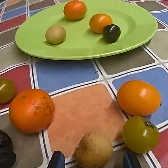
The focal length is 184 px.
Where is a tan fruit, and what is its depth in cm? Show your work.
Location: (93, 150)
Edge pixels: (75, 162), (110, 139)
Size in pixels = √((110 - 75)² + (162 - 139)²) = 42 px
Real size ≈ 2.9 cm
Distance from the camera = focal length · real size / size in pixels = 184 · 2.9 / 42 = 12.7 cm
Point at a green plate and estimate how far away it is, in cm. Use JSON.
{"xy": [136, 41], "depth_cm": 20.8}
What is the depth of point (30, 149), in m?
0.147
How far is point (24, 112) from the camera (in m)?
0.136
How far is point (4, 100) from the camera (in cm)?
17.5
